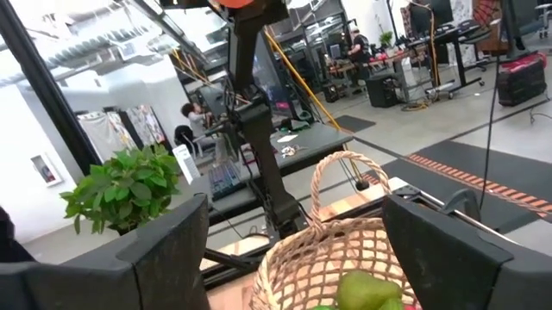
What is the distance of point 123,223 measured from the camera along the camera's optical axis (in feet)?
1.721

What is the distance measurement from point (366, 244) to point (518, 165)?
2462 mm

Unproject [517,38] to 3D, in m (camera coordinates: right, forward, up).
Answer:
(3.404, 3.861, 1.649)

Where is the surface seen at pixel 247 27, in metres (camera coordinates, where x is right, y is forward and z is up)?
(-0.041, 0.442, 0.204)

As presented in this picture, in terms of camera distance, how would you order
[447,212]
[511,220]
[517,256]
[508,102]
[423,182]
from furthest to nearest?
[508,102] → [423,182] → [511,220] → [447,212] → [517,256]

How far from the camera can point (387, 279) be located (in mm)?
447

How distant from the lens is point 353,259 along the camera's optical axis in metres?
0.462

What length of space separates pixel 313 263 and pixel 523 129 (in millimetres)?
3226

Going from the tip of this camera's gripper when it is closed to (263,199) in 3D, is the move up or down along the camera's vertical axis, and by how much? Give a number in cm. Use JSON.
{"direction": "down", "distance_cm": 9.0}

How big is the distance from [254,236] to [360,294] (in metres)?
0.540

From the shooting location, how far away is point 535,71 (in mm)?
3180

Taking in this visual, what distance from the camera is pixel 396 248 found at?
9.8 centimetres

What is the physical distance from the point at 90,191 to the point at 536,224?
2180 mm

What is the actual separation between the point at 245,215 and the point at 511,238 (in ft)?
5.122

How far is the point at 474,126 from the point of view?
3059 mm

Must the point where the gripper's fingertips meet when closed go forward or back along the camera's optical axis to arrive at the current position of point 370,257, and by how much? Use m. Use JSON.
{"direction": "forward", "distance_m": 0.346}

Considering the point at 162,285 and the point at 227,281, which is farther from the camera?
the point at 227,281

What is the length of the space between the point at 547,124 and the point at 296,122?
8.811 feet

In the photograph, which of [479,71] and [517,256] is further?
[479,71]

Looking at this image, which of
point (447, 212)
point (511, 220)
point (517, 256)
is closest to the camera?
point (517, 256)

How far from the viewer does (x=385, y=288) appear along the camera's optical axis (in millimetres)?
409

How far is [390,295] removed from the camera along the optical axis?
15.84 inches

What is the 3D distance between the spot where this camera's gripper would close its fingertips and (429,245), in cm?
4.5

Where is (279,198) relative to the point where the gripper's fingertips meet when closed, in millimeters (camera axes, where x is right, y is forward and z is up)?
(2, 570, -83)

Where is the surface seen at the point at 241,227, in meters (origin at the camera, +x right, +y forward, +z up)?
(-0.124, 1.068, -0.273)

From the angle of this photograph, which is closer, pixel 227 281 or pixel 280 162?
pixel 227 281

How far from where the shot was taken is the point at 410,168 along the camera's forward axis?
2684 millimetres
